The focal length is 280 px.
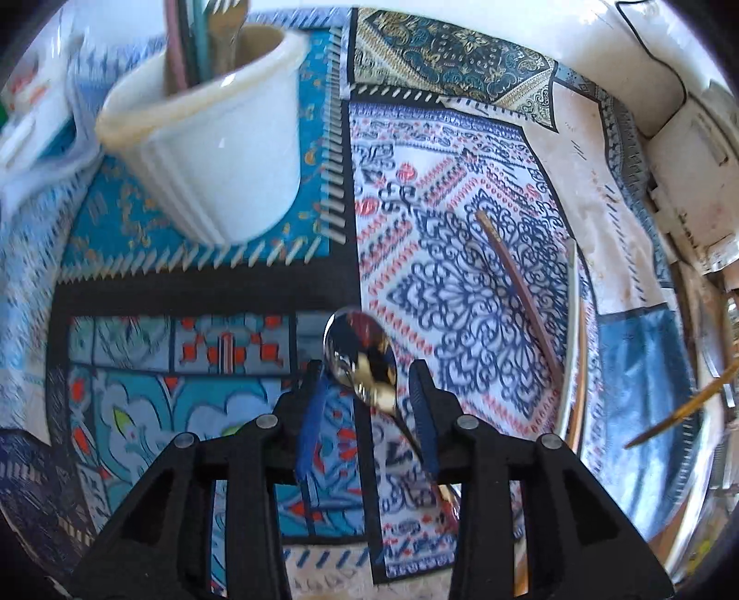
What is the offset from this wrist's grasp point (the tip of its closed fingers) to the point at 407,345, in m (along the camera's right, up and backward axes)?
(0.018, 0.011, -0.005)

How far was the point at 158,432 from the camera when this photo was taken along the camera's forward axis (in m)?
0.102

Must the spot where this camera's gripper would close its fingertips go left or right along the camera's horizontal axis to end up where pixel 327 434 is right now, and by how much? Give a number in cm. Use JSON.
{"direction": "left", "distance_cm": 1.9}

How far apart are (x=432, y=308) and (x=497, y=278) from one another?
49 mm

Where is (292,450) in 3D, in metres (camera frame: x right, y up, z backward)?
(-0.022, -0.044, -0.070)

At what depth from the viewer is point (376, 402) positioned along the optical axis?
115mm

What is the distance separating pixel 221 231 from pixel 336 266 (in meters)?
0.062

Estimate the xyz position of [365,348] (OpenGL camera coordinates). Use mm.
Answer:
(-2, -22, -122)

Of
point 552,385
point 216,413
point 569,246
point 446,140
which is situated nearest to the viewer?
point 216,413

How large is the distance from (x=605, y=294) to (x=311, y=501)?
24.1cm

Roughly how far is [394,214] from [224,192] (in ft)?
0.309

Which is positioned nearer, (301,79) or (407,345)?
(407,345)

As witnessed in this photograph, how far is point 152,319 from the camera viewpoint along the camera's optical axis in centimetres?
11.9

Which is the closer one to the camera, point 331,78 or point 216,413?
point 216,413

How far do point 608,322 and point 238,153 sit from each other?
253 mm

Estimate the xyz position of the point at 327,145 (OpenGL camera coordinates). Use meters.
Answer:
(-0.029, 0.102, -0.169)

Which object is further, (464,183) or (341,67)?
(341,67)

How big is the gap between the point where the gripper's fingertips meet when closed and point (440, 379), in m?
0.036

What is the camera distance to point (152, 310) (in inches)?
4.76

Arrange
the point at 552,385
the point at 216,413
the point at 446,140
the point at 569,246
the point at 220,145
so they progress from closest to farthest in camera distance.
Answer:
the point at 220,145 < the point at 216,413 < the point at 552,385 < the point at 569,246 < the point at 446,140

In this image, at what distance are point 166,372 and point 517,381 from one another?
7.37 inches

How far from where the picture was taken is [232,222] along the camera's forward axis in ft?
0.400

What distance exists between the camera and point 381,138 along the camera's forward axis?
179mm

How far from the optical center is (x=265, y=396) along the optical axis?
0.389 feet

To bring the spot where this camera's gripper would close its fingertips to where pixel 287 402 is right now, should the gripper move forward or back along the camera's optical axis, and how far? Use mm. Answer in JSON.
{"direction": "back", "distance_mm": 40}

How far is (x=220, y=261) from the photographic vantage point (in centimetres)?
13.5

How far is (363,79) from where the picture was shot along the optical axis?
205 millimetres
